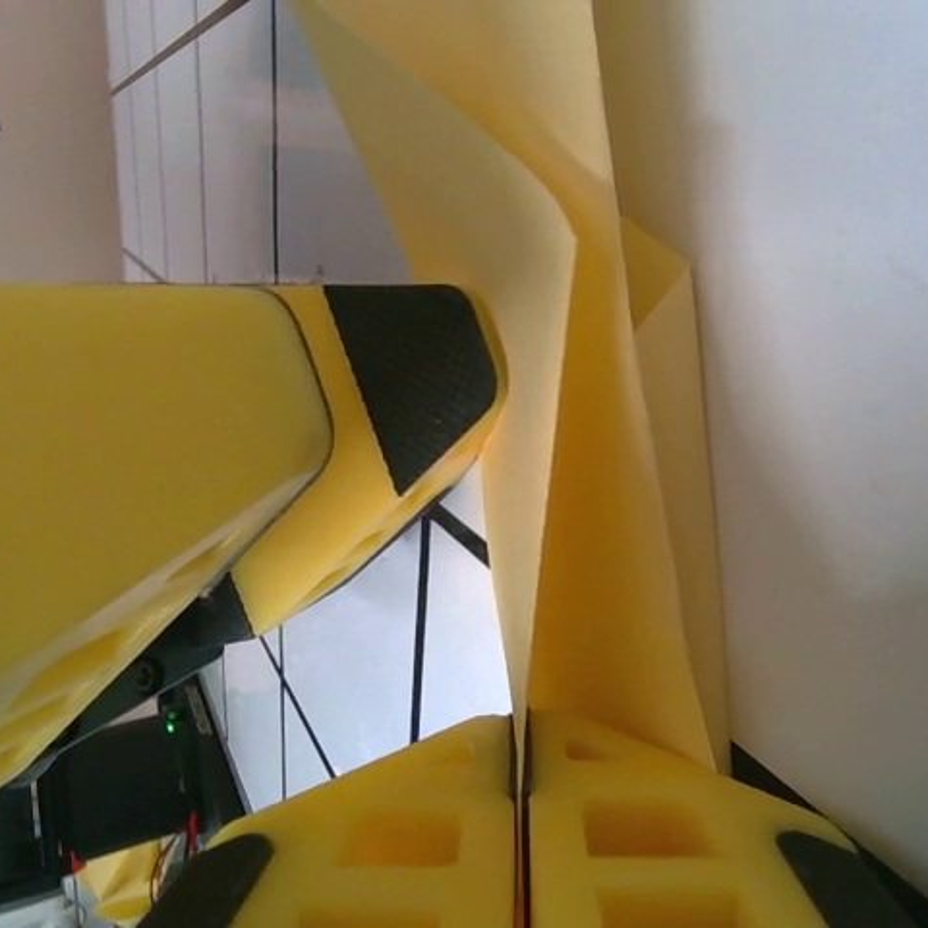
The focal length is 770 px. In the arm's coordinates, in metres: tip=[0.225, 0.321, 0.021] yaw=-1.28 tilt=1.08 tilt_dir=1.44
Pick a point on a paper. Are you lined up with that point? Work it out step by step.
Paper: pixel (470, 101)
Going straight down, the gripper lands at: (600, 731)
Offset right in the picture ≈ -0.008 m
Offset up in the picture ≈ 0.079 m
Picture right, in the arm's axes = (cos(yaw), sin(yaw)) = (cos(-1.28), sin(-1.28)) = (0.287, -0.958)
Picture up, in the arm's axes = (-sin(yaw), cos(yaw)) = (0.958, 0.287)
Move = offset right × picture right + offset up × picture up = -0.008 × (0.287, -0.958) + 0.079 × (0.958, 0.287) = (0.073, 0.030) m
Goal = tip + move = (0.225, 0.321) + (0.073, 0.030) = (0.298, 0.351) m
Length of the move = √(0.073² + 0.030²) = 0.079 m
Lined up (within 0.02 m)? 0.079 ≥ 0.02, so no
